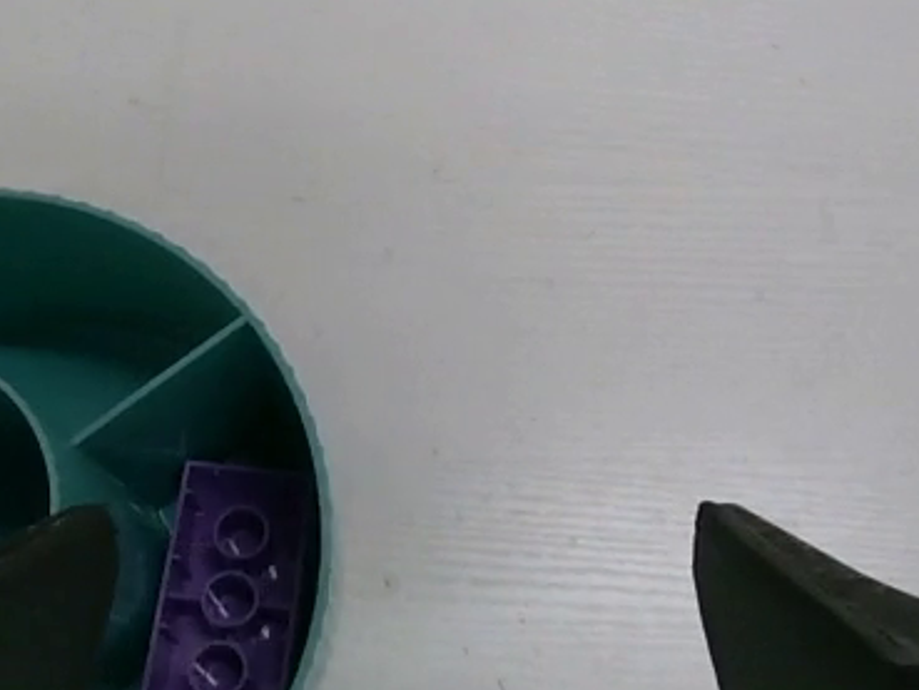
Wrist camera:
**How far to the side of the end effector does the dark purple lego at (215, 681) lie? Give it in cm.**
Left 4.3 centimeters

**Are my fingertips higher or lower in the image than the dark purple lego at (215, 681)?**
Higher

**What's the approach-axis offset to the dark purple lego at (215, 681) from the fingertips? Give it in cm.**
1.1 centimeters

